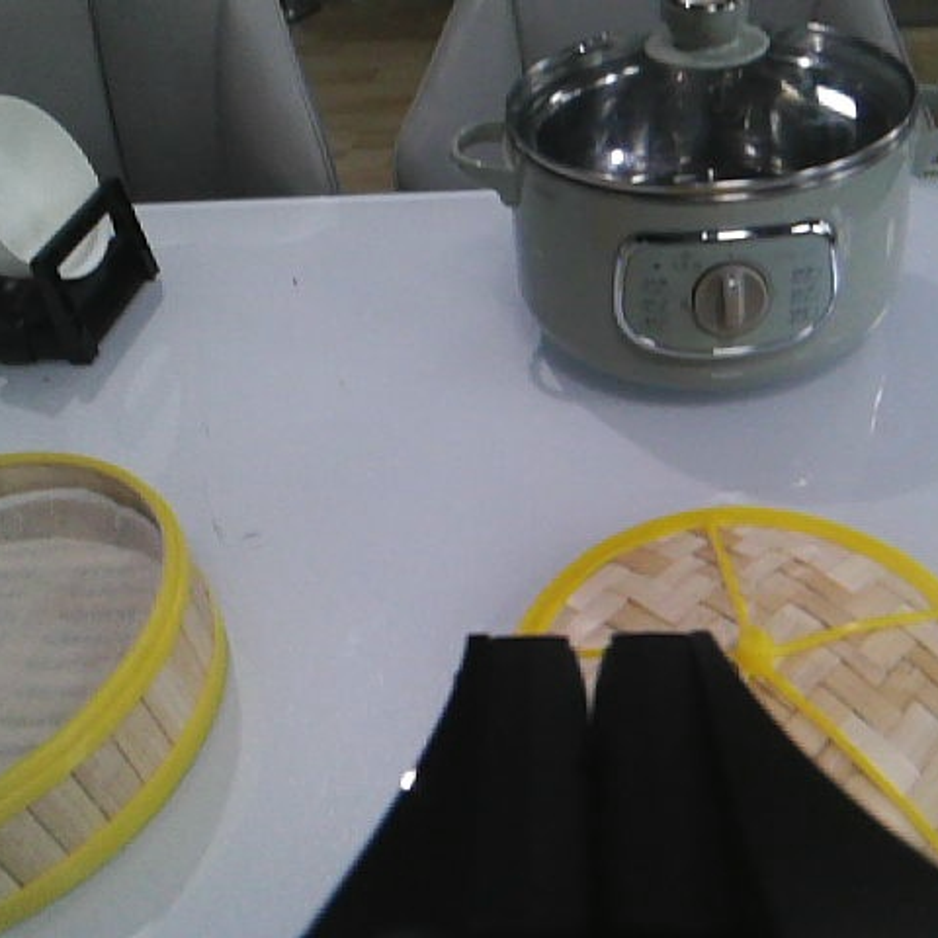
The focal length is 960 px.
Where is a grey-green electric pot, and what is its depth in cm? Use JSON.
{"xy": [763, 194], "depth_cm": 48.3}
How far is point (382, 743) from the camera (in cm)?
42.1
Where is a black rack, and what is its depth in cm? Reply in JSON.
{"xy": [45, 317], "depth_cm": 65.6}
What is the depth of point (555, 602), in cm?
44.8
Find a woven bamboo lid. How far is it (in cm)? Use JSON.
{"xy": [874, 665], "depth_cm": 39.6}
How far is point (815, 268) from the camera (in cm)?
50.8
